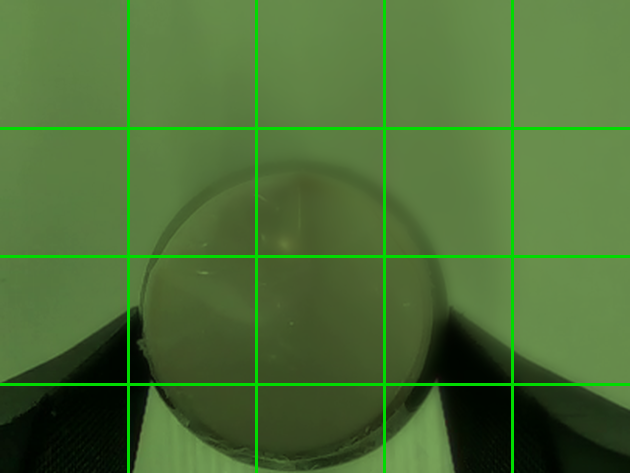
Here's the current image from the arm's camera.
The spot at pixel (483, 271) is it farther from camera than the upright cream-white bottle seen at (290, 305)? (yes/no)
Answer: yes
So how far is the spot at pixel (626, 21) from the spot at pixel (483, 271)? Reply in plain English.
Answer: Straight-line distance, the spot at pixel (626, 21) to the spot at pixel (483, 271): 12.9 cm.
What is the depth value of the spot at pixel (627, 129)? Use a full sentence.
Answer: Seen from the camera, the spot at pixel (627, 129) lies at a depth of 26.5 cm.
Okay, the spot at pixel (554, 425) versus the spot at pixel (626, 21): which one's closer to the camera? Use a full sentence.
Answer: Looking at the spot at pixel (554, 425) and the spot at pixel (626, 21), the camera sits closer to the spot at pixel (554, 425).
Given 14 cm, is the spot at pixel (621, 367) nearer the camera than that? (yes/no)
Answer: no
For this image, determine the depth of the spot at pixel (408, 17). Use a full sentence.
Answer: The z-distance from the camera to the spot at pixel (408, 17) is 26.6 cm.
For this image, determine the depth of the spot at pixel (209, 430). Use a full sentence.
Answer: In this image, the depth of the spot at pixel (209, 430) is roughly 11.3 cm.
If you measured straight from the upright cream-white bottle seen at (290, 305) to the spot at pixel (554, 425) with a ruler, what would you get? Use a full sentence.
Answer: In the real scene, the upright cream-white bottle seen at (290, 305) and the spot at pixel (554, 425) are separated by 5.3 cm, point to point.
